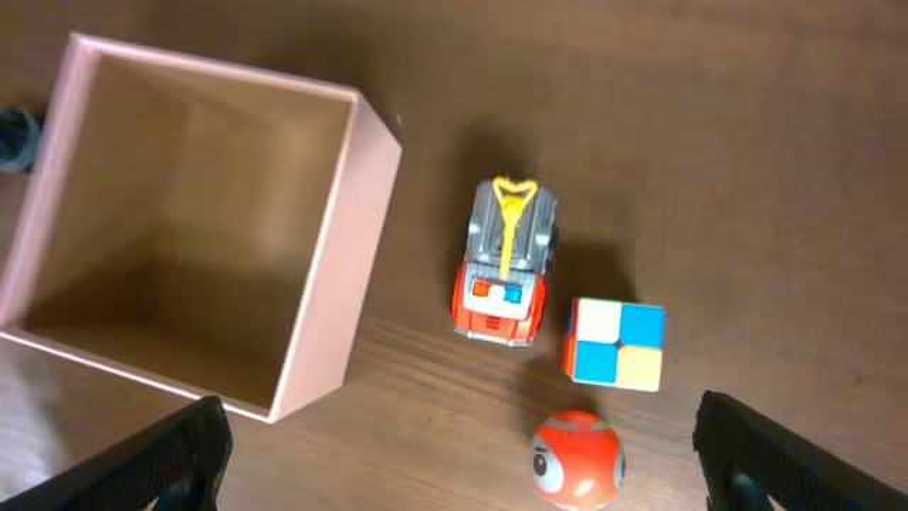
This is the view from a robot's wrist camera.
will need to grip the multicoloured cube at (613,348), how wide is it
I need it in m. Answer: about 0.054 m
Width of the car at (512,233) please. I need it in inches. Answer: about 2.0 in
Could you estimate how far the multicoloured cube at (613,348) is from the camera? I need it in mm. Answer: about 273 mm
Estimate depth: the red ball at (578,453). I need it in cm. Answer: about 26.8 cm
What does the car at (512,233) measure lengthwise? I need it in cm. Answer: about 10.3 cm
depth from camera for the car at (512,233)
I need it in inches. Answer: about 10.4 in
